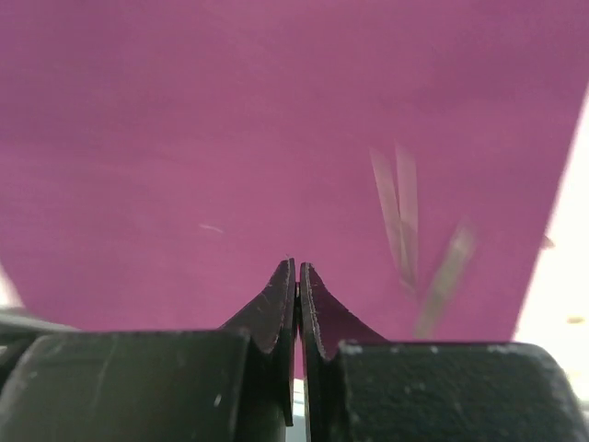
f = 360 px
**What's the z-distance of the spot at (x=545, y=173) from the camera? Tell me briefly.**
Approximately 229 mm.

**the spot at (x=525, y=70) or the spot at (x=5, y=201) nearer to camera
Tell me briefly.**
The spot at (x=525, y=70) is closest.

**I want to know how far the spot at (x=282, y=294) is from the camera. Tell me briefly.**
Roughly 106 mm from the viewpoint.

